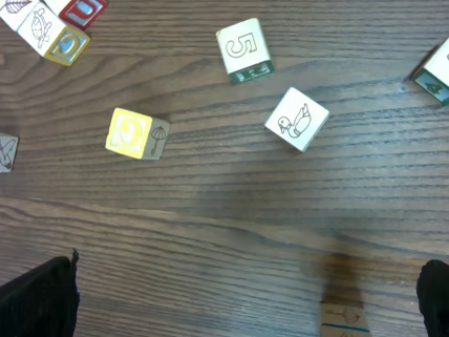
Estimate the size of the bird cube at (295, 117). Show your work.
True size: about 3.1 cm
Endpoints: (277, 105), (317, 133)
Size in the image = sqrt((317 - 277)^2 + (133 - 105)^2) = 49 px
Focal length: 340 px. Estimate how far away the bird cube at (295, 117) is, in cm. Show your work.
Distance from the camera = focal length * true size / size in the image = 340 * 3.1 / 49 = 21.5 cm
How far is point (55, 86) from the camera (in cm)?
28.0
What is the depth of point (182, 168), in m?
0.259
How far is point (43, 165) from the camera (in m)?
0.280
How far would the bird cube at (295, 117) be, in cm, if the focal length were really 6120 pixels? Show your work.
Distance from the camera = focal length * true size / size in the image = 6120 * 3.1 / 49 = 387.2 cm
